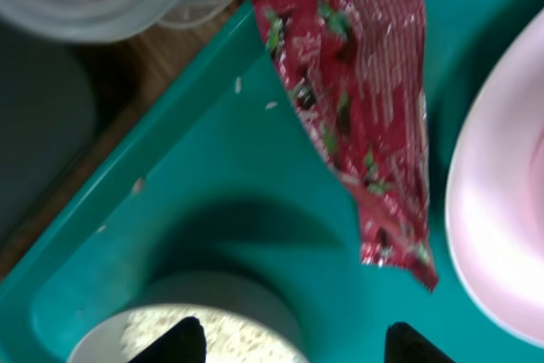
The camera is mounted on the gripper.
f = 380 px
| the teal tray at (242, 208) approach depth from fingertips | 9.4 centimeters |
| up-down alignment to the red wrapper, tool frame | 6.7 centimeters up |
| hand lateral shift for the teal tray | 2.6 centimeters left |
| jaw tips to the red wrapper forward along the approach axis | 6.5 centimeters |
